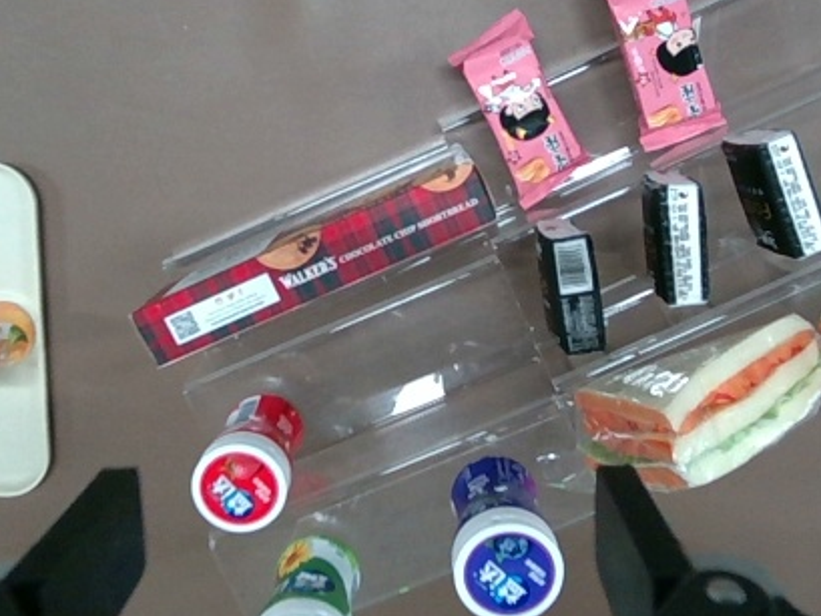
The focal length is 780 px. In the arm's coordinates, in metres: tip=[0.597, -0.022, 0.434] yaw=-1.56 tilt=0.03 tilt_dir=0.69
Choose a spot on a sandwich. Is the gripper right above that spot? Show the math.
Sandwich: at (689, 416)
Where the gripper would land: (420, 236)
Offset right in the picture ≈ 0.129 m
Offset up in the picture ≈ -0.069 m
Picture right, in the arm's axes = (cos(yaw), sin(yaw)) = (cos(-1.56), sin(-1.56)) = (0.011, -1.000)
Picture up, in the arm's axes = (-sin(yaw), cos(yaw)) = (1.000, 0.011)
Move = offset right * picture right + offset up * picture up = 0.129 * (0.011, -1.000) + (-0.069) * (1.000, 0.011) = (-0.068, -0.130) m
Target = tip + move = (0.597, -0.022) + (-0.068, -0.130) = (0.529, -0.152) m
Length of the move = sqrt((-0.068)^2 + (-0.130)^2) = 0.147 m
Lined up (within 0.02 m)? 0.147 >= 0.02, so no
